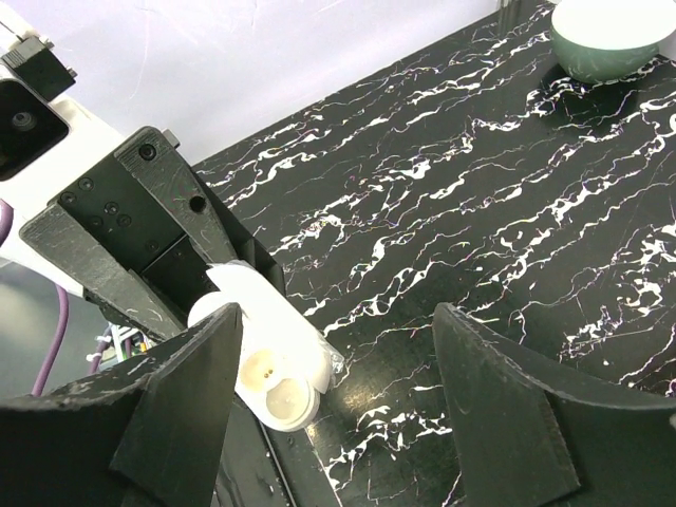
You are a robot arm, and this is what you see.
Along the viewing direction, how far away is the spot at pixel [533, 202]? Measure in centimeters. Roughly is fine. ~52 centimeters
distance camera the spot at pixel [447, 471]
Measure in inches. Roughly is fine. ~15 inches
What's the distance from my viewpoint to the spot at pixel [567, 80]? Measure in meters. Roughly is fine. ~0.62 meters
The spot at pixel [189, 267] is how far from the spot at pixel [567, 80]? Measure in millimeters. ~640 millimeters
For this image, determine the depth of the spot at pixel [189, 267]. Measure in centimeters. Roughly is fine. ~22 centimeters
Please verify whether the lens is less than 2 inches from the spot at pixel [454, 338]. no
